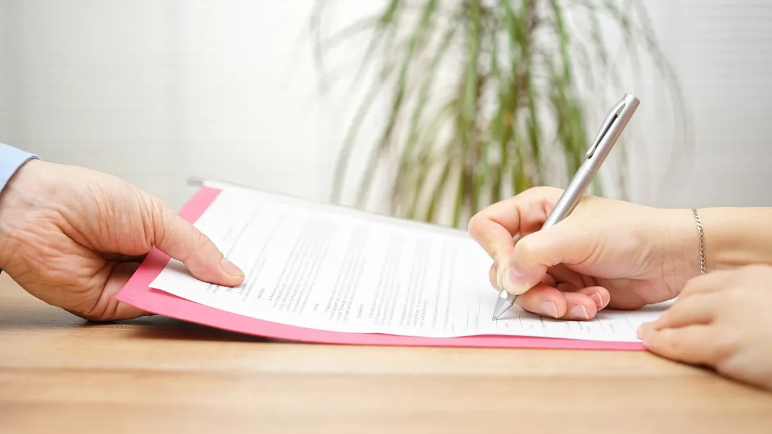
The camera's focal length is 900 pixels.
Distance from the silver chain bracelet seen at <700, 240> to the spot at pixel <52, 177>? 13.4 inches
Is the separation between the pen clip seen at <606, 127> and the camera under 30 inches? yes
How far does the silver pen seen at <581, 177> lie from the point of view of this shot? 18.8 inches
